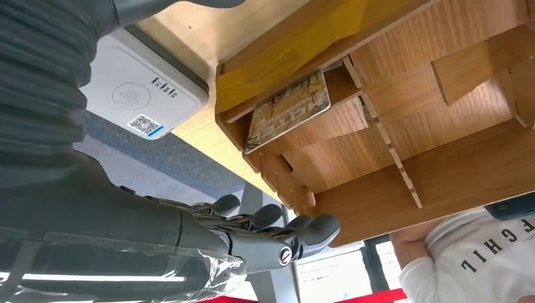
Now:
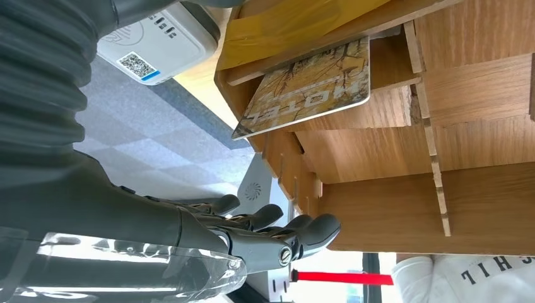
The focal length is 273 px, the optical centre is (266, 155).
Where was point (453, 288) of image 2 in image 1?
[458, 280]
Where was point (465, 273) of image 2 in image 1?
[464, 262]
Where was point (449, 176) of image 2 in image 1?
[409, 162]
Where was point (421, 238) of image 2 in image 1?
[402, 215]
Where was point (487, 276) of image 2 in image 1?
[485, 261]
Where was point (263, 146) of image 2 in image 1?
[260, 167]
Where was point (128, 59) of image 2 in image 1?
[137, 120]
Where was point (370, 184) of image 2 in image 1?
[352, 184]
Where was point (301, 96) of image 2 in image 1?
[286, 115]
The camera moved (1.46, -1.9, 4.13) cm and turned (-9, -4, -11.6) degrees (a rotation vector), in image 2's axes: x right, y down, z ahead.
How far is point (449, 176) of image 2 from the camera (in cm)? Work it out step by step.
Match in image 1: (409, 162)
Lens distortion: small
With the camera's turn undone = (409, 162) rotated by (9, 4, 11.6) degrees = (434, 151)
Disparity in y = 151 - 176 = -25 px
Pixels from centre = 151 - 155 = -4 px
Depth = (focal length · move down - pixels from centre · move ahead) / disparity = (273 · (-1.9) - (-4) · 4.13) / (-25) = (-518.7 - (-16.52)) / (-25) = -502.18 / (-25) = 20.1 cm
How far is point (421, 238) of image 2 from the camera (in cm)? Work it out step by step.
Match in image 1: (402, 215)
Lens distortion: small
With the camera's turn undone = (402, 215) rotated by (9, 4, 11.6) degrees = (411, 201)
Disparity in y = 201 - 238 = -37 px
Pixels from centre = 201 - 155 = 46 px
Depth = (focal length · move down - pixels from centre · move ahead) / disparity = (273 · (-1.9) - 46 · 4.13) / (-37) = (-518.7 - 189.98) / (-37) = -708.68 / (-37) = 19.2 cm
